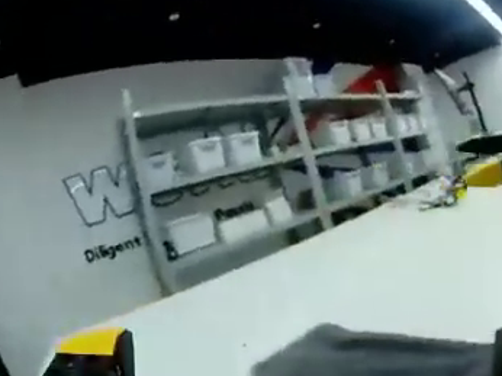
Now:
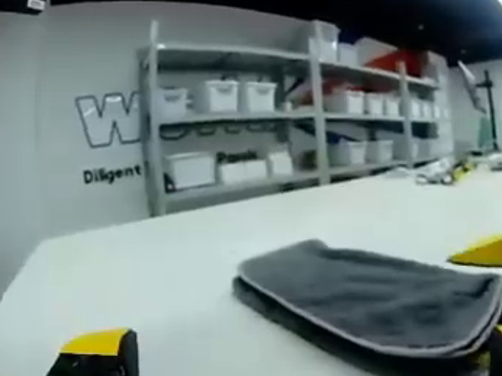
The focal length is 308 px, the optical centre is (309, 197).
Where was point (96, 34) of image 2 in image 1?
[71, 110]
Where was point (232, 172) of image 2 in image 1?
[232, 227]
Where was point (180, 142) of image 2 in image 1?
[175, 206]
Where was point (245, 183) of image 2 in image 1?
[248, 237]
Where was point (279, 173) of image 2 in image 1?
[279, 220]
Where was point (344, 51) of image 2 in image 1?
[320, 82]
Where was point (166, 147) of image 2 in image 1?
[161, 214]
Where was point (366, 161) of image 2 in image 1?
[364, 189]
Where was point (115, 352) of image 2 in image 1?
on the gripper
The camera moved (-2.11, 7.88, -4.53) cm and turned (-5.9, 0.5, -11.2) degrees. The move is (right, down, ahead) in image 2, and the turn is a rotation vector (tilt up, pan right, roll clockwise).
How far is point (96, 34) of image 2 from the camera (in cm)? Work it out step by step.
Same point in image 1: (71, 110)
Lens distortion: too large to triangulate
Estimated depth ~ 195.2 cm
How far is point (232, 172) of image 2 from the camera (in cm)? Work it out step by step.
Same point in image 1: (232, 227)
Lens distortion: small
With the camera's turn undone = (232, 227) rotated by (5.9, -0.5, 11.2) degrees = (228, 180)
Parallax in y = 180 - 172 = 8 px, too small to triangulate
Estimated depth ~ 259.3 cm
